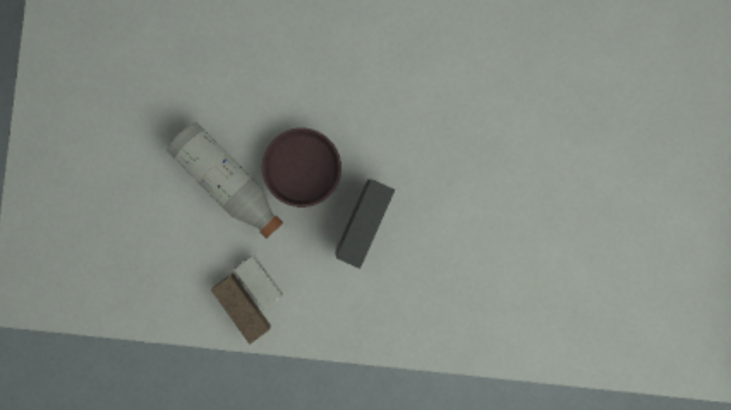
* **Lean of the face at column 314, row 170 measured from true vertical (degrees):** 90
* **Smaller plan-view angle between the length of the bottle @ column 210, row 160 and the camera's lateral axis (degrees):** 45
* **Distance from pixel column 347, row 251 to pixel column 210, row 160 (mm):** 200
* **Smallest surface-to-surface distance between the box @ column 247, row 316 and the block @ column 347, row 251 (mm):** 122
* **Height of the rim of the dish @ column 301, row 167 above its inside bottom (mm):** 24
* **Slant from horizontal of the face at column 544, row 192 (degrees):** 0
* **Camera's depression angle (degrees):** 86
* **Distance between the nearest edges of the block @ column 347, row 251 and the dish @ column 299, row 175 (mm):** 33
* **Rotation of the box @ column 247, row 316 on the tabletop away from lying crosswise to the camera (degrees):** 54
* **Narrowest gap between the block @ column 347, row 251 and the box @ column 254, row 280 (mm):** 86
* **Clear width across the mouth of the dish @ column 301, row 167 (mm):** 93
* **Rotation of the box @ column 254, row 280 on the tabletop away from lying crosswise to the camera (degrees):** 53
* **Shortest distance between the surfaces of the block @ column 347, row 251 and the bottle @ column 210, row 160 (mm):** 76
